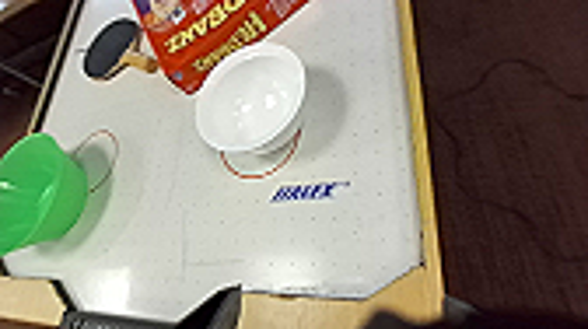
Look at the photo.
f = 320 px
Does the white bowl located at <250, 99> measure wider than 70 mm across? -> yes
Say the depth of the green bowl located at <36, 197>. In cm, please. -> The depth is 59.0 cm.
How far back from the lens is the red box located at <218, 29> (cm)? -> The red box located at <218, 29> sits about 46.5 cm away.
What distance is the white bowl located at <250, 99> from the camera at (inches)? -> Its depth is about 16.8 in.
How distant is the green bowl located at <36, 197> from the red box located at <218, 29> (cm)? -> About 47.0 cm.
